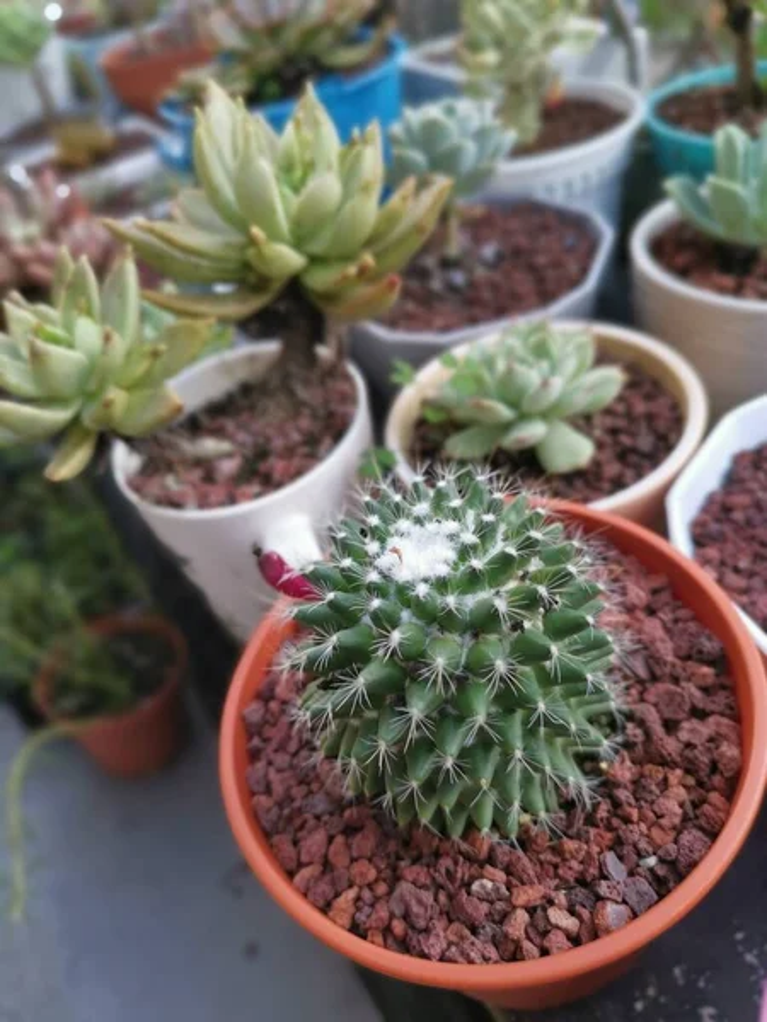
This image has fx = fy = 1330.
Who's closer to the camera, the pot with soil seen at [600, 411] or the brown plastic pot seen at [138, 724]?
The pot with soil.
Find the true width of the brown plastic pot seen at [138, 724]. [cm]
Just about 8.0 cm.
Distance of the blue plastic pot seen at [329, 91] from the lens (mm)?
That's 622 mm.
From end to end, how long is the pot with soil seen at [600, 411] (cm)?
About 11.3 cm, I think.
